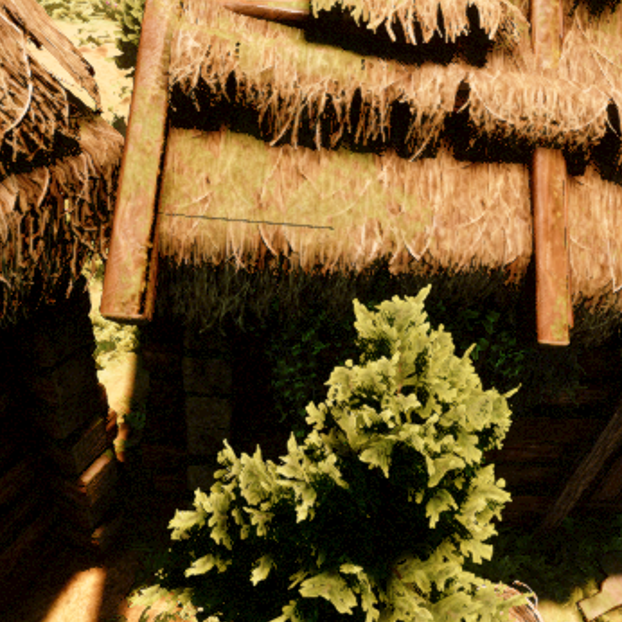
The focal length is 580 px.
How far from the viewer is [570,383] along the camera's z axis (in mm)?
4130

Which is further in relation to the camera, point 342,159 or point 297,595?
point 297,595

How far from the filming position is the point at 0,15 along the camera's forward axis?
244cm

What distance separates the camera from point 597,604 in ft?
16.7

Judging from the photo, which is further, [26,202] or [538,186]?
[538,186]

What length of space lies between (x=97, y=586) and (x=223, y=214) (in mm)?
3695

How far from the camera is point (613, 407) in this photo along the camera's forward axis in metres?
4.31

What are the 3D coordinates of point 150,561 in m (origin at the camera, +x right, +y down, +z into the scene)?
(-1.30, 2.08, 5.18)

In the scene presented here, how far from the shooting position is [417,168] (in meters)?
2.98

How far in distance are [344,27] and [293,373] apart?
2.20 meters

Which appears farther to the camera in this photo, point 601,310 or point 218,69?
point 601,310

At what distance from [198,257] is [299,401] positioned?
1.66 metres

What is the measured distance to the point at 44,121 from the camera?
2.61 meters

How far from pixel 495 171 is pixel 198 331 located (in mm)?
1864

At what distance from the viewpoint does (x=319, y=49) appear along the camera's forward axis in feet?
9.27

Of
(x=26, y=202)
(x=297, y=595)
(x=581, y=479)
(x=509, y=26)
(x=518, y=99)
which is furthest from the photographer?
(x=581, y=479)

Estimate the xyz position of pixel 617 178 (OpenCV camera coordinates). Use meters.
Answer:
(1.77, -0.76, 3.07)

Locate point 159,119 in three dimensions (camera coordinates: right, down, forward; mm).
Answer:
(-709, -927, 2806)

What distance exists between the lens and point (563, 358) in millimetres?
4026

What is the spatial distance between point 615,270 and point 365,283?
140 cm

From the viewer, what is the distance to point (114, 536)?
5.12 meters

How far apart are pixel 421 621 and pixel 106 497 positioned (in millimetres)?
3071

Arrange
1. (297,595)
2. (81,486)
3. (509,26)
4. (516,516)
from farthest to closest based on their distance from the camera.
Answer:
(516,516)
(81,486)
(297,595)
(509,26)
